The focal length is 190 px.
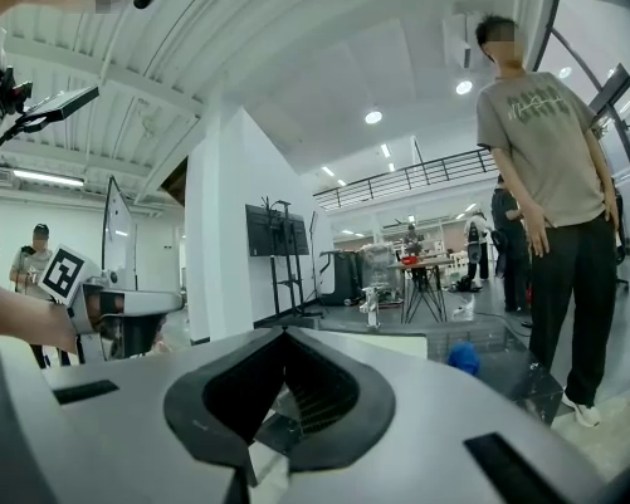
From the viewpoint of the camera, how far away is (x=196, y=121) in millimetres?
1452

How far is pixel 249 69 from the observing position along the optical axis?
118.2 centimetres

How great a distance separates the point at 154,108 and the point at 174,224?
2877mm

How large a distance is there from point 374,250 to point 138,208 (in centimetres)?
472.3

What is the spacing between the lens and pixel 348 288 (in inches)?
142.63

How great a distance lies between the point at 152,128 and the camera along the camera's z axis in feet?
4.863

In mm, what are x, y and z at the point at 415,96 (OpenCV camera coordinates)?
(3263, -4625, 4519)

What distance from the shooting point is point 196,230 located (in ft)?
6.446

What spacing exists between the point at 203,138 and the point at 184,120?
329 millimetres

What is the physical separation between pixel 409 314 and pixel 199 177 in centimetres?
324.0

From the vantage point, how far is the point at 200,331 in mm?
1919

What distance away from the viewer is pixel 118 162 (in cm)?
173.8

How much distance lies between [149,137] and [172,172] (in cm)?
86.7

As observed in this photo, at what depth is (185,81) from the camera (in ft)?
3.510

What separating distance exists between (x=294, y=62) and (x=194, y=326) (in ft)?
9.422

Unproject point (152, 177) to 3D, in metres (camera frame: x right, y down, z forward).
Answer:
(-2.506, -1.147, 2.181)

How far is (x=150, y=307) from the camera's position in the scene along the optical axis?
176 millimetres

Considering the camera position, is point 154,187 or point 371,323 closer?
point 371,323

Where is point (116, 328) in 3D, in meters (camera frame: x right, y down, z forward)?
(-0.240, 0.103, 0.153)
